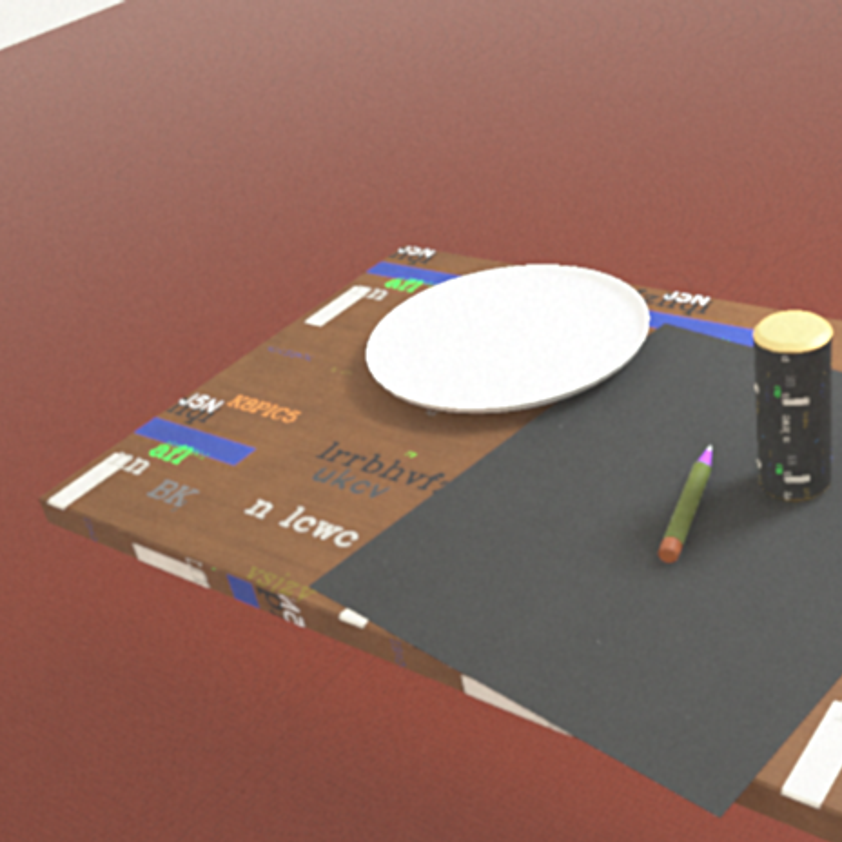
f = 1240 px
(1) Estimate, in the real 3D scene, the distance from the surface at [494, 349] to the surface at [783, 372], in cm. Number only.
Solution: 36.9
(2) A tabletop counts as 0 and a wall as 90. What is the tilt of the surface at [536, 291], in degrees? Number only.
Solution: 13
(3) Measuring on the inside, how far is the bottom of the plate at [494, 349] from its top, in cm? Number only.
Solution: 1.8
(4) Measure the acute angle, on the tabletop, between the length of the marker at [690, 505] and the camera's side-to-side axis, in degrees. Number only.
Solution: 66
